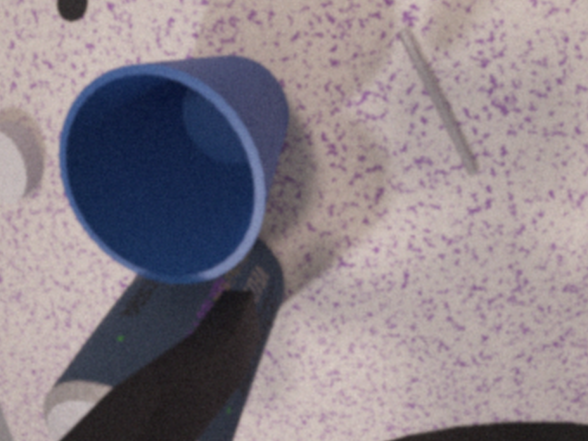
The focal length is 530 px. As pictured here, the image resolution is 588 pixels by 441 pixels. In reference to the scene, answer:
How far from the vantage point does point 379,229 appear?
240 mm

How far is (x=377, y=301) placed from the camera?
25.8 centimetres

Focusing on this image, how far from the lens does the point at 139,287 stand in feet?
0.66

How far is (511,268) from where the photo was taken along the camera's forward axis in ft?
0.77

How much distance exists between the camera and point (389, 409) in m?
0.29

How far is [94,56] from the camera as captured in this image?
232mm

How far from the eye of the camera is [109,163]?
7.40 inches

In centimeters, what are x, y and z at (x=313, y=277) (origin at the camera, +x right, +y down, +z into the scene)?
(0.9, 2.8, 25.9)

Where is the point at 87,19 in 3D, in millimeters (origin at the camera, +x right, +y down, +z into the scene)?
(-100, -89, 225)

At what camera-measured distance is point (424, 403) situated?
285 millimetres

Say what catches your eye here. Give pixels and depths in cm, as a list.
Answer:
- cup (173, 163): 22.0 cm
- cap (7, 161): 25.1 cm
- coin (71, 2): 22.1 cm
